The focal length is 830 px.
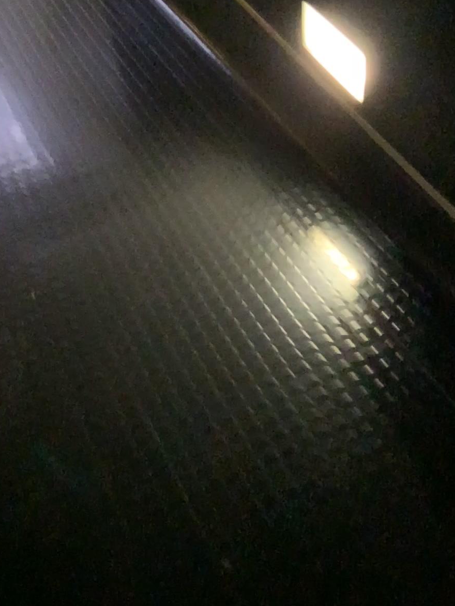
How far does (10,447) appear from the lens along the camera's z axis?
1510mm

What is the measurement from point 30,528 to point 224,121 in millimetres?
1194

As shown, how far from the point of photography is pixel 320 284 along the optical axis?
5.67 feet

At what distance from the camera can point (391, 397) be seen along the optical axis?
4.97 ft

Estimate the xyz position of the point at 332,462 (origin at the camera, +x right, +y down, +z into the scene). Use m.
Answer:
(0.18, 0.27, 1.43)

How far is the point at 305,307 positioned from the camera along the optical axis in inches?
66.3

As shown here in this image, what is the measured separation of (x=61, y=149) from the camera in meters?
2.16

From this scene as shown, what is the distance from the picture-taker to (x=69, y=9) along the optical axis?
2.71 metres

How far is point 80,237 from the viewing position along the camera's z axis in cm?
190

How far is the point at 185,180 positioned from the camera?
2.01 meters

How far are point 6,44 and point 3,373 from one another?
54.2 inches

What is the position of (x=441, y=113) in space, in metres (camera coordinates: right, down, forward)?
(0.38, -0.33, 1.45)

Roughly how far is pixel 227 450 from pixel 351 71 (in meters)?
0.83

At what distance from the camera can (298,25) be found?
6.11 feet

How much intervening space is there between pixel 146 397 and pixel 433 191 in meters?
0.67

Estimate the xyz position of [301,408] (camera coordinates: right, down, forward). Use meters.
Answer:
(0.13, 0.19, 1.51)
